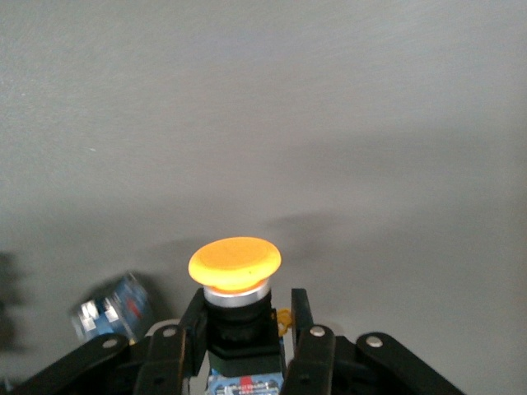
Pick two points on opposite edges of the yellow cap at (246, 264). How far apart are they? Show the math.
True span: about 3.8 cm
Endpoints: (188, 264), (279, 264)
Span in the image = 279 - 188 = 91 px
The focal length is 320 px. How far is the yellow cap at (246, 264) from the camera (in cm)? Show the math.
Depth = focal length * true span / span in the image = 320 * 3.8 / 91 = 13.4 cm
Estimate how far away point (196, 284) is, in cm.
22.6
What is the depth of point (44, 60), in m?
0.18
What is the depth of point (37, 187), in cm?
20.2
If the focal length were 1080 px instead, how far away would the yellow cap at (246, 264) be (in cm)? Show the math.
Depth = focal length * true span / span in the image = 1080 * 3.8 / 91 = 45.1 cm
